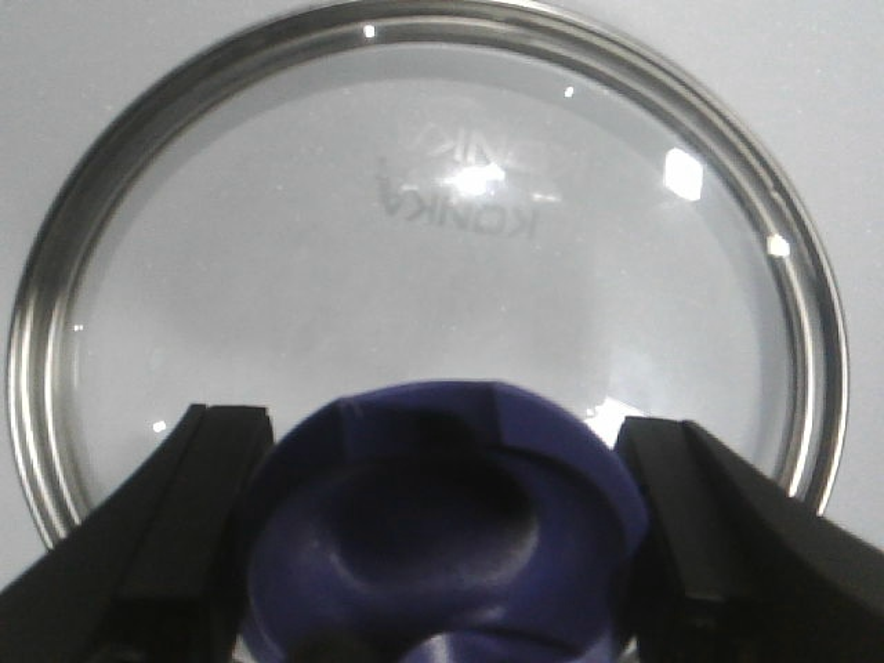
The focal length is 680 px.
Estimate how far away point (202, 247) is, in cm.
14.7
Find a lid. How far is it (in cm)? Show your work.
Location: (373, 194)
Edge pixels: (24, 279), (816, 243)
Span in the image = sqrt((816 - 24)^2 + (279 - 243)^2) = 793 px
True span ≈ 16.8 cm
Depth = focal length * true span / span in the image = 680 * 16.8 / 793 = 14.4 cm
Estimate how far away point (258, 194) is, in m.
0.144
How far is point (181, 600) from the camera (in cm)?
7.2
